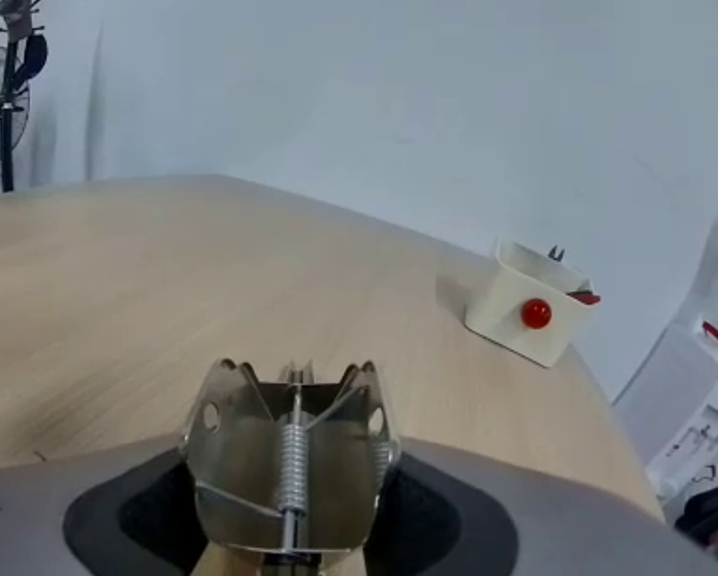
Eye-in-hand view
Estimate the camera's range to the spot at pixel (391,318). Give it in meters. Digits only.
0.298
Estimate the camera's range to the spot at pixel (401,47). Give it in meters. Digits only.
0.680
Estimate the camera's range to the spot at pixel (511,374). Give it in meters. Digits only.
0.272
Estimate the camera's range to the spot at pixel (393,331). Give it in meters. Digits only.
0.275
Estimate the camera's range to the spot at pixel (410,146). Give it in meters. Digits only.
0.776
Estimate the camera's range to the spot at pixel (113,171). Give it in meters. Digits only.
1.032
